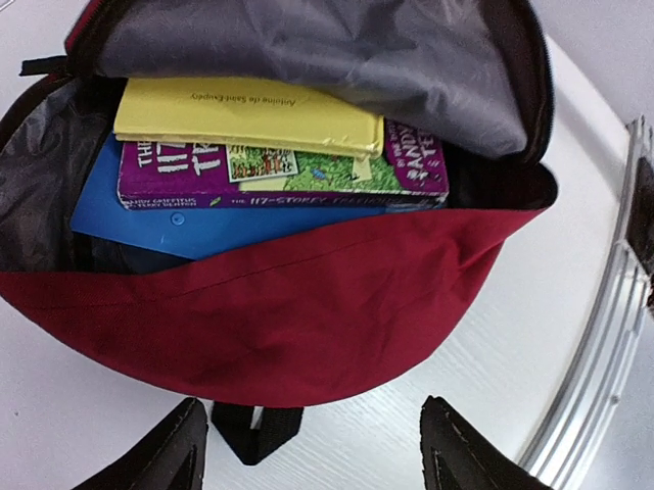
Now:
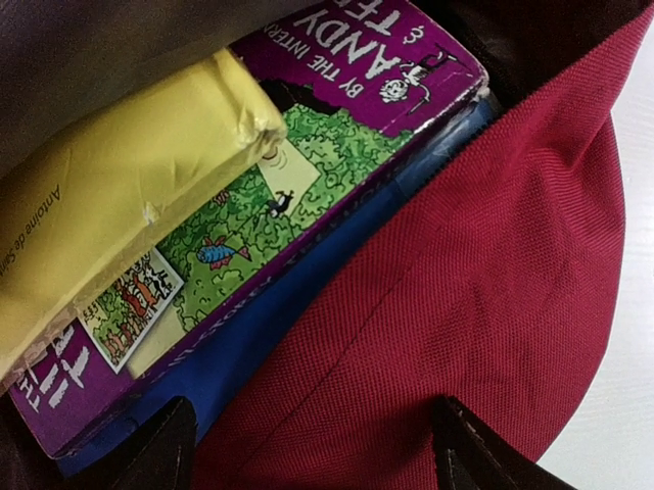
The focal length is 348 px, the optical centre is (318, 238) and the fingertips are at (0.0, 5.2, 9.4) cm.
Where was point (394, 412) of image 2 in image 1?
[328, 295]
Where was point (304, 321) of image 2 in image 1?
[327, 227]
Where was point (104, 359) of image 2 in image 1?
[228, 172]
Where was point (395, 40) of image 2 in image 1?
[426, 159]
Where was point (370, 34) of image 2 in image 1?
[420, 150]
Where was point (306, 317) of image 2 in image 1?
[329, 227]
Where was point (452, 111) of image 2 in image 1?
[427, 196]
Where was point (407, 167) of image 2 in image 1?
[396, 204]
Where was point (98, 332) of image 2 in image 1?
[235, 160]
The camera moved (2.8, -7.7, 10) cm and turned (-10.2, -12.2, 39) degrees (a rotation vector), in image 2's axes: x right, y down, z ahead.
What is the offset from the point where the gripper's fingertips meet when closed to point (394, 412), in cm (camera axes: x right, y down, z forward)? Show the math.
In image 1: (328, 295)
Lens distortion: too large to triangulate
Depth ≈ 9.1 cm
Right of the camera ≈ 2.2 cm
Down from the camera ≈ 5.0 cm
From the fingertips = (right, down, depth) − fingertips = (2.2, 5.0, 9.1) − (0.0, 5.2, 9.4) = (2.2, -0.2, -0.3) cm
Would the fingertips close on that exact spot? maybe
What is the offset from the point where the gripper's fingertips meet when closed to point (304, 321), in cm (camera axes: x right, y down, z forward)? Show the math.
In image 1: (327, 227)
Lens distortion: small
Corrected for the turn = (327, 227) rotated by (10.2, 12.2, -39) degrees = (368, 139)
Shift in y = 139 − 321 = -182 px
Pixels from centre = 139 − 238 = -99 px
Depth = (focal length × move down − pixels from centre × move ahead) / shift = (348 × (-7.7) − (-99) × 10) / (-182) = (-2679.6 − (-990)) / (-182) = -1689.6 / (-182) = 9.3 cm
Right of the camera = (x − centre x) × depth / focal length = (304 − 318) × 9.3 / 348 = -0.4 cm
Down from the camera = (y − centre y) × depth / focal length = (321 − 238) × 9.3 / 348 = 2.2 cm
From the fingertips = (right, down, depth) − fingertips = (-0.4, 2.2, 9.3) − (0.0, 5.2, 9.4) = (-0.4, -3.0, -0.1) cm
Would the fingertips close on that exact spot? no
